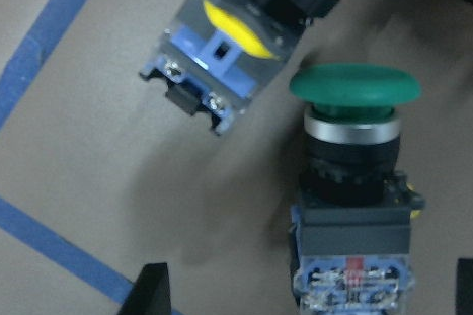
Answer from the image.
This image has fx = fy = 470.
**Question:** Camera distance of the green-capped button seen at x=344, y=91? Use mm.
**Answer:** Looks like 127 mm.

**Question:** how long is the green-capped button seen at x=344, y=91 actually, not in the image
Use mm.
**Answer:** Maybe 36 mm.

